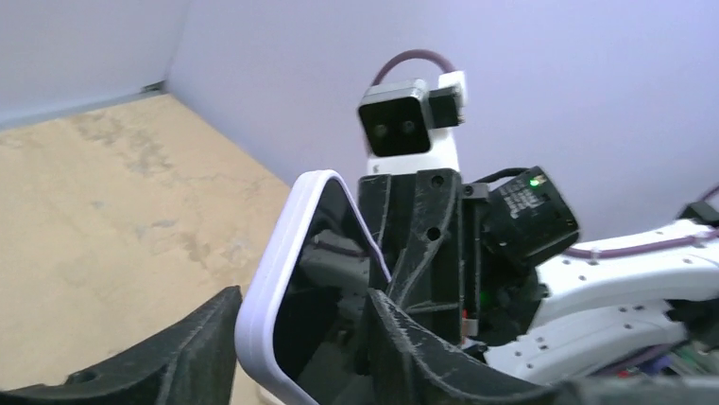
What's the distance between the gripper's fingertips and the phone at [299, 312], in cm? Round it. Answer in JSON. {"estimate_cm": 3}
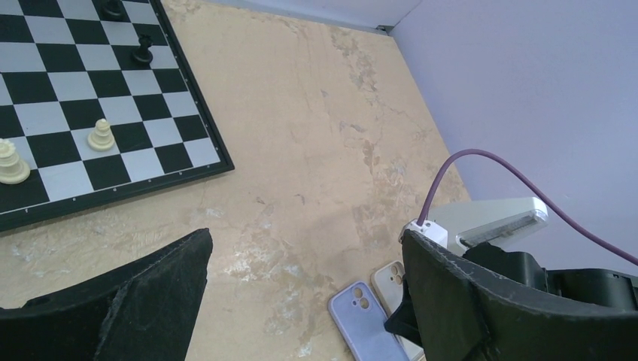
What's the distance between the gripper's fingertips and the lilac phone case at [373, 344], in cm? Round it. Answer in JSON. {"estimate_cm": 40}
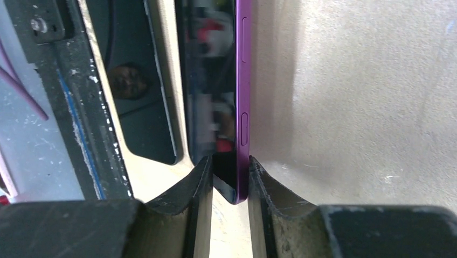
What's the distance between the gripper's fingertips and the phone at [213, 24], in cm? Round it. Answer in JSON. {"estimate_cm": 9}
